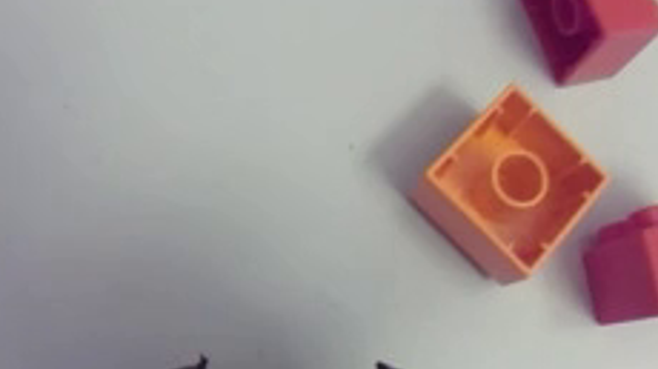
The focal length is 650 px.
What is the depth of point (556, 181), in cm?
14.4
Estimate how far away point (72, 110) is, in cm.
16.1
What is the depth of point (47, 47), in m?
0.17
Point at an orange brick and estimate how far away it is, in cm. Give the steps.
Pixel: (507, 190)
Edges: (457, 137), (558, 238)
Span in pixels = √((558 − 457)² + (238 − 137)²) = 143 px
Physical span ≈ 3.2 cm
Depth = focal length × physical span / span in pixels = 650 × 3.2 / 143 = 14.5 cm
